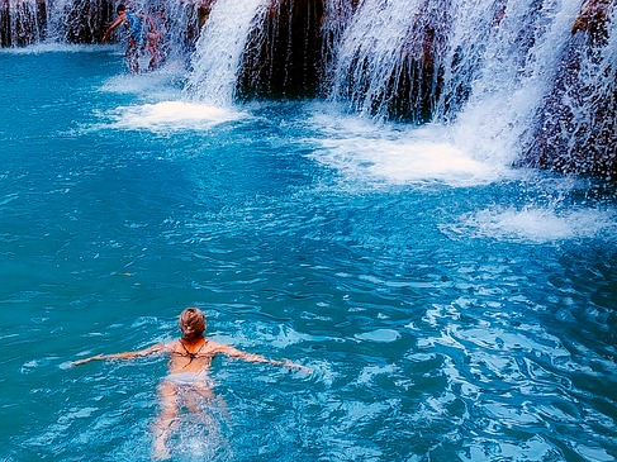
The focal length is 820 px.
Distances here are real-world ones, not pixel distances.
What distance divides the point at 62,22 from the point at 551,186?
14.0 m

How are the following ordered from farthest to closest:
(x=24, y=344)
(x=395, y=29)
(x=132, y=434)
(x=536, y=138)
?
(x=395, y=29), (x=536, y=138), (x=24, y=344), (x=132, y=434)

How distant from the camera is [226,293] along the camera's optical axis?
669 centimetres

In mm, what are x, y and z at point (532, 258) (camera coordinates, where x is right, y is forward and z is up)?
(1896, 7682, -263)

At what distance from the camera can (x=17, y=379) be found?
207 inches

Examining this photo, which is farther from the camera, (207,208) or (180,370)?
(207,208)

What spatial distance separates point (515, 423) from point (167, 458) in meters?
2.13

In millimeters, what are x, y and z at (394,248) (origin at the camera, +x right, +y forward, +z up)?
(741, 7809, -176)

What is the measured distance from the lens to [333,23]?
13.2 m

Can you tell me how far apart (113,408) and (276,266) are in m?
2.62

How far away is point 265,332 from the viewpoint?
606cm

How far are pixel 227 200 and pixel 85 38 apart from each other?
40.8 feet

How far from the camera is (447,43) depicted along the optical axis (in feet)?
38.1

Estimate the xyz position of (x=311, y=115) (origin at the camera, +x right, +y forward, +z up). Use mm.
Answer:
(-33, 12989, 1765)

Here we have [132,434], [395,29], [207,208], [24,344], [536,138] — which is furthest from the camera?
[395,29]

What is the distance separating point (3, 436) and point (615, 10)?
771 cm

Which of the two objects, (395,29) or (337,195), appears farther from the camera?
(395,29)

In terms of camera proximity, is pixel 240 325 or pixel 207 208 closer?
pixel 240 325

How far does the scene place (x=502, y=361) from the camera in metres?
5.97

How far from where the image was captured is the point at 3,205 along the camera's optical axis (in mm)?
8547

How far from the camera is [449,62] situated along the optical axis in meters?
11.4

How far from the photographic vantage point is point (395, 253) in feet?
25.2

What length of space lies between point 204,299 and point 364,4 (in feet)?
24.7
